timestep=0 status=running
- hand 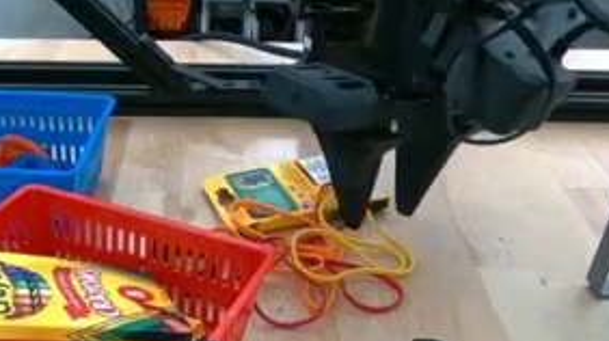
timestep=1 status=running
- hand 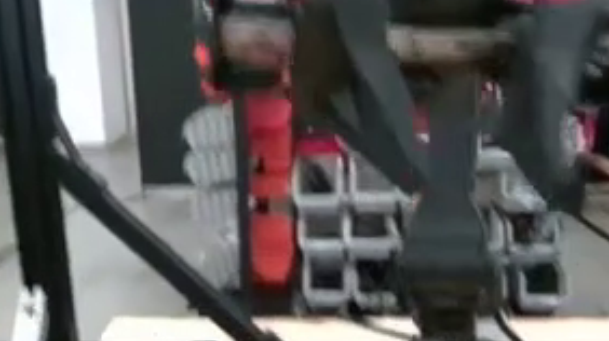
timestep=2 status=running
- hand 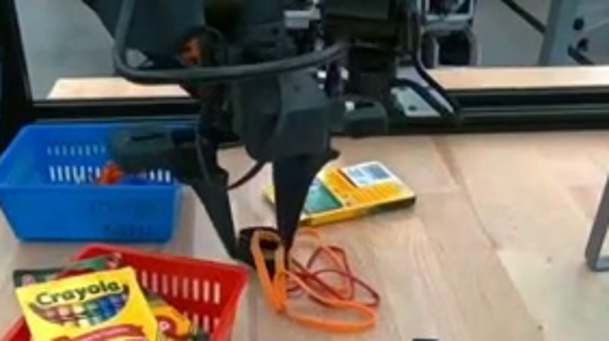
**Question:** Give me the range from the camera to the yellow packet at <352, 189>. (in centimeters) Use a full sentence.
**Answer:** From the lens, the yellow packet at <352, 189> is about 61.3 centimeters away.

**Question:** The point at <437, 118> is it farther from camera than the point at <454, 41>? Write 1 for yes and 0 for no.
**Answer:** 0

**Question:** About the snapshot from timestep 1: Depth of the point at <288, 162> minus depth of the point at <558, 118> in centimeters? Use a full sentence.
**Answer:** The difference in camera distance, the point at <288, 162> minus the point at <558, 118>, is 229.1 centimeters.

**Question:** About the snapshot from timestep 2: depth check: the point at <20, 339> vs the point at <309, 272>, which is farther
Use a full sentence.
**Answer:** Seen from the camera, of the point at <20, 339> and the point at <309, 272> the further one is the point at <309, 272>.

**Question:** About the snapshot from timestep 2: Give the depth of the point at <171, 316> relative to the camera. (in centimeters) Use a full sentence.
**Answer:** The point at <171, 316> lies at roughly 42.1 centimeters from the camera.

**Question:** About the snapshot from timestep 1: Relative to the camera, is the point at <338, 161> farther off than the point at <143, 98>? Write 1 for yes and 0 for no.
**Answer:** 0

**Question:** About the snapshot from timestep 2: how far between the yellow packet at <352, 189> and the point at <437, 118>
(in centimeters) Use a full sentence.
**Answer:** The real-world distance between the yellow packet at <352, 189> and the point at <437, 118> is approximately 16.6 centimeters.

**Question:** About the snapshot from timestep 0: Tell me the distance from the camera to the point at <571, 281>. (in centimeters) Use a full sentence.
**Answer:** Along the camera's viewing axis, the point at <571, 281> is 43.8 centimeters out.

